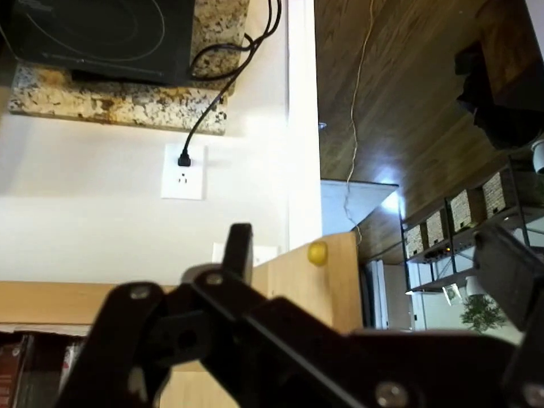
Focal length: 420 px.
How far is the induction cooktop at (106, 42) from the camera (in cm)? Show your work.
True span ≈ 29.8 cm
Edges: (8, 42), (190, 42)
Span in the image = 190 - 8 = 182 px
Distance = focal length × true span / span in the image = 420 × 29.8 / 182 = 68.8 cm
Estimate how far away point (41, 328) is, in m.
0.42
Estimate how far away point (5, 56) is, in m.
0.82
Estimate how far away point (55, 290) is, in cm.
42.5
